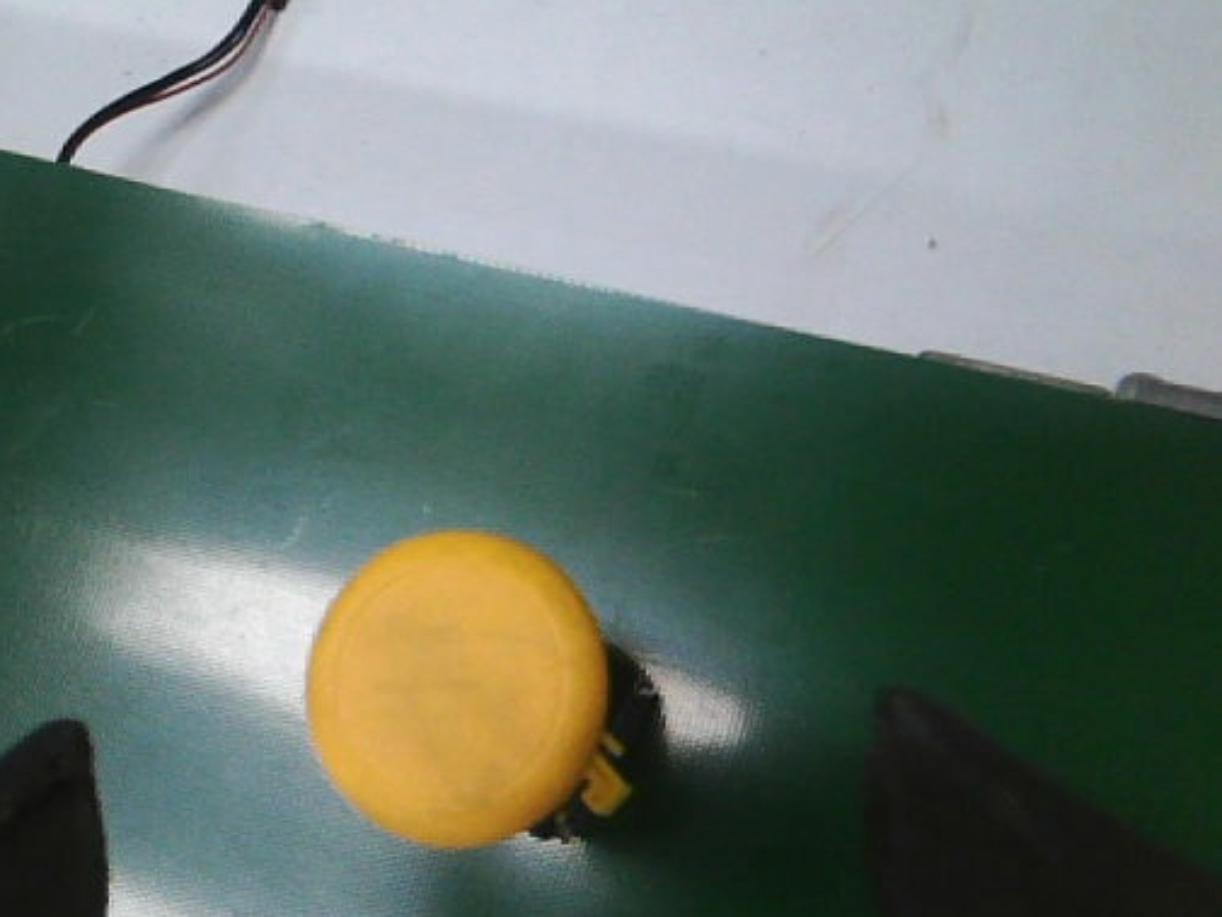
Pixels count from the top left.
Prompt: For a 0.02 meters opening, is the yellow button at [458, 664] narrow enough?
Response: No.

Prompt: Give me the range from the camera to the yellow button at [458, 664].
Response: 0.146 meters.

